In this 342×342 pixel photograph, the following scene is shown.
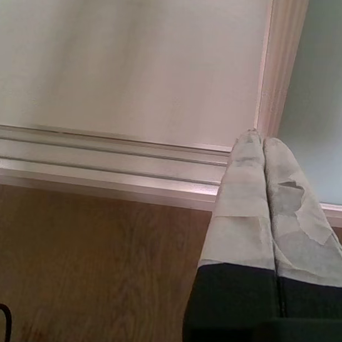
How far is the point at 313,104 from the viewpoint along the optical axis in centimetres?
35.2

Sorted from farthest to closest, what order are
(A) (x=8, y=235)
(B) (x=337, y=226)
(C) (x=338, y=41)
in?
1. (A) (x=8, y=235)
2. (B) (x=337, y=226)
3. (C) (x=338, y=41)

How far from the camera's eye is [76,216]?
2.463 feet

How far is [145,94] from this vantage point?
29.76 inches

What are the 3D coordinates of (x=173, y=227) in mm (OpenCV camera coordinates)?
(7, 110, 713)

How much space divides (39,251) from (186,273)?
291mm

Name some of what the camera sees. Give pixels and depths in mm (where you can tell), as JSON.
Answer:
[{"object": "black cable", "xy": [0, 306]}, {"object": "wooden floor", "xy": [36, 264], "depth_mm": 724}]

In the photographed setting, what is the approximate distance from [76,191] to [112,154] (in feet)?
0.375

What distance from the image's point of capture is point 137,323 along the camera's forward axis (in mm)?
653

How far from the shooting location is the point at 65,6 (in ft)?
2.898

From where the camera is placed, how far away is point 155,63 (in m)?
0.784

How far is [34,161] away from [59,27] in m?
0.334

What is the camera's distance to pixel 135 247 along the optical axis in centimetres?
70.9

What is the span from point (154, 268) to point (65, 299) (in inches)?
6.62

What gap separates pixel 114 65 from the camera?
79.6 centimetres

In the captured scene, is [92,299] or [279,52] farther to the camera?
[92,299]

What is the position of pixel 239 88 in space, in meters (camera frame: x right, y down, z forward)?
(0.141, -0.171, 0.729)

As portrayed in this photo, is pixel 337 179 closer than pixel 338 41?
No
